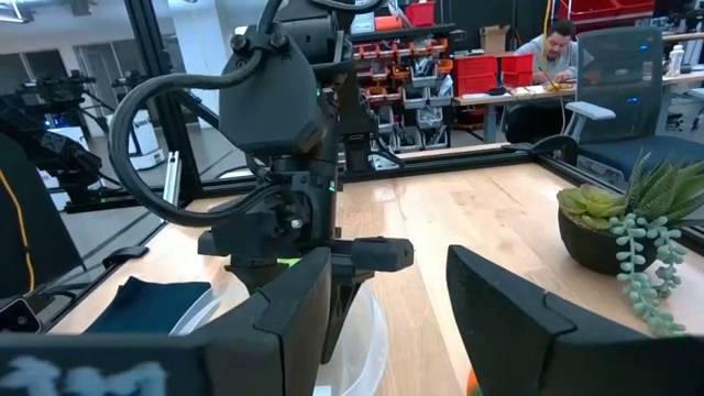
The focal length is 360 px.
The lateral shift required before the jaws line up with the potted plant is two hundred forty-one millimetres to the right.
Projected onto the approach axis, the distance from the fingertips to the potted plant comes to two hundred seven millimetres.
